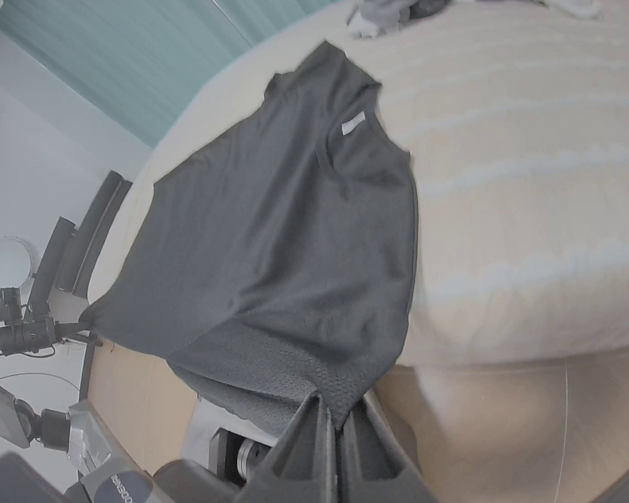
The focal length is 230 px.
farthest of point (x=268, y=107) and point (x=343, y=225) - point (x=268, y=107)
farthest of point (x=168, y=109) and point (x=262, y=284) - point (x=168, y=109)
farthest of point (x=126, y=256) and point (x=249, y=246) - point (x=126, y=256)
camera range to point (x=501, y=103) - 6.4 inches
